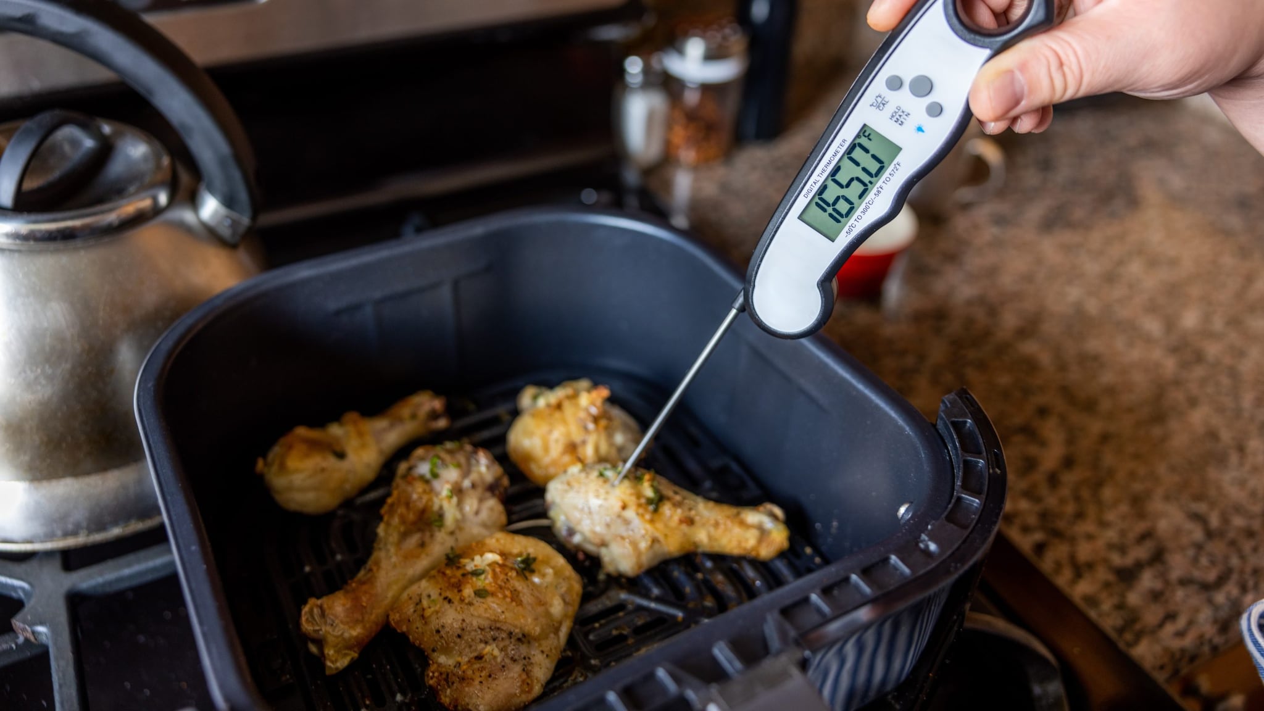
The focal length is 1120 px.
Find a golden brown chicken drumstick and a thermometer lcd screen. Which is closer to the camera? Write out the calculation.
Golden brown chicken drumstick: at (653, 520), depth ≈ 45.9 cm
Thermometer lcd screen: at (850, 182), depth ≈ 38.8 cm
Compare the depths: 38.8 < 45.9
Closer: thermometer lcd screen
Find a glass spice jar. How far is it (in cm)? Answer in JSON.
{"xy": [704, 91], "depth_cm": 73.4}
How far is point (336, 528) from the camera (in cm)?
47.8
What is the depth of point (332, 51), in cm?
57.3
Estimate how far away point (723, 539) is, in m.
0.464
